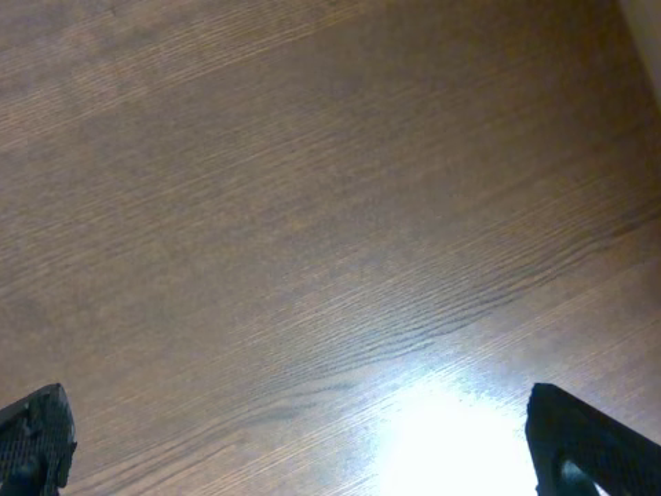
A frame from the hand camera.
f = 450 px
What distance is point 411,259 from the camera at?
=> About 0.378m from the camera.
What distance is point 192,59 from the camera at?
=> About 0.338m from the camera.
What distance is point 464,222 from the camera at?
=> About 0.392m from the camera.
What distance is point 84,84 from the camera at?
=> About 0.317m from the camera.
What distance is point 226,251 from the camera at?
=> About 0.340m from the camera.
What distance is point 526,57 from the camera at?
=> About 0.413m from the camera.
